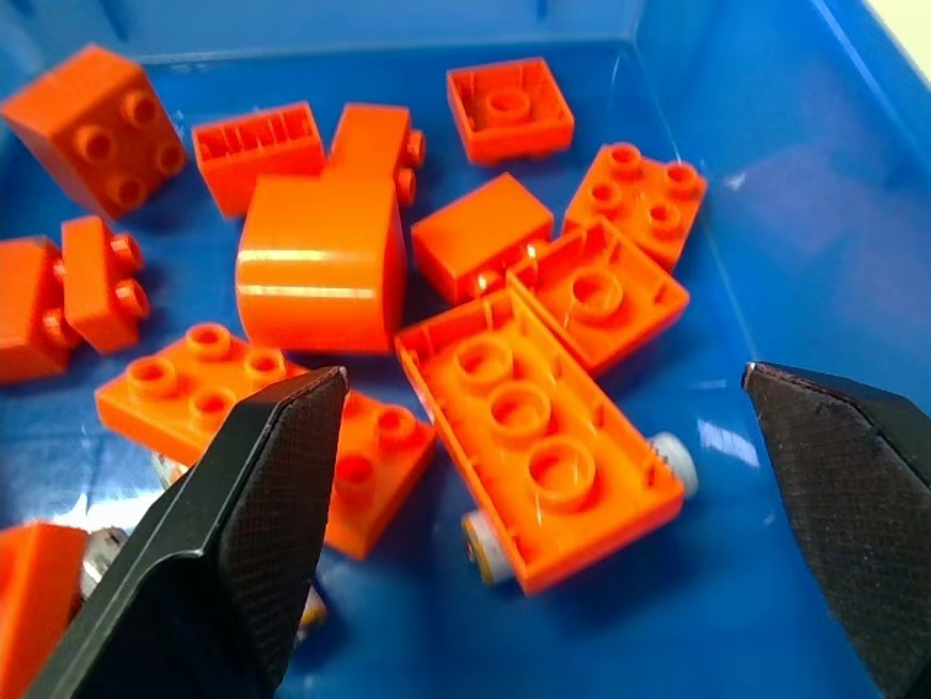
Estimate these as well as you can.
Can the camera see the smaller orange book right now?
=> nope
